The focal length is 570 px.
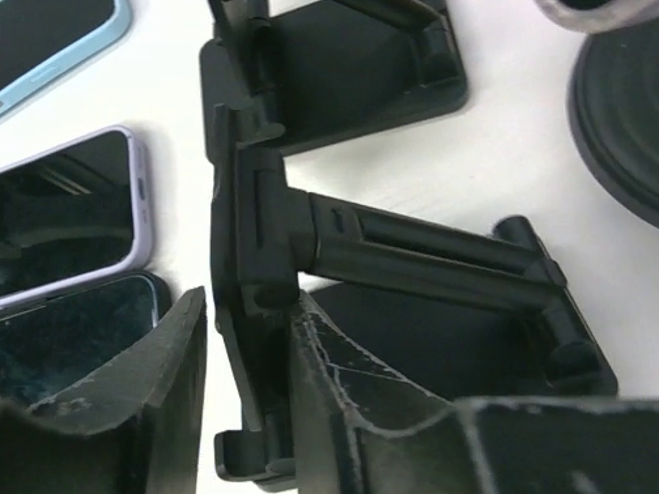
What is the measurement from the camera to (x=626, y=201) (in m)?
0.208

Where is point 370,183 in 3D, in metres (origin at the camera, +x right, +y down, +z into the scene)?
(0.016, -0.026, 0.235)

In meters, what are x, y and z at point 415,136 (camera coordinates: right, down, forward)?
(0.034, -0.045, 0.236)

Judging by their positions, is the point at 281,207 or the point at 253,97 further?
the point at 253,97

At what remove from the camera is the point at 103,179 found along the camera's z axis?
258mm

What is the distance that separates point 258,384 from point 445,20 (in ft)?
0.533

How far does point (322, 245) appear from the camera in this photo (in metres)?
0.135

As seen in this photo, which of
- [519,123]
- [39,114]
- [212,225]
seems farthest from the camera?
[39,114]

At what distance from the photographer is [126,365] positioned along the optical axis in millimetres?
90

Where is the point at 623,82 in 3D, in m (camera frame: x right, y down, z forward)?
(0.101, -0.057, 0.210)

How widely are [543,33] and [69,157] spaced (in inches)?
8.65

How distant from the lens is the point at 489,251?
17.2cm

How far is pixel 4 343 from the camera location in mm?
246

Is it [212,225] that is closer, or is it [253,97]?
[212,225]

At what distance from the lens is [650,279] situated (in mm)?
201

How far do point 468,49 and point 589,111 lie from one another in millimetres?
56

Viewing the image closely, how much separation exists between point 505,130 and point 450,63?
1.31 inches

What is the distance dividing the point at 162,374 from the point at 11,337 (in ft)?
0.663

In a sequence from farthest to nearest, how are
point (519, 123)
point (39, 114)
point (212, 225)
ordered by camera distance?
point (39, 114) > point (519, 123) > point (212, 225)

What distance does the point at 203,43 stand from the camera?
0.913 ft

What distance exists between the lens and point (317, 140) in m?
0.239

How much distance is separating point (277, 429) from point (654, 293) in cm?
13.8

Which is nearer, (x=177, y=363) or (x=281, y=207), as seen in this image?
(x=177, y=363)
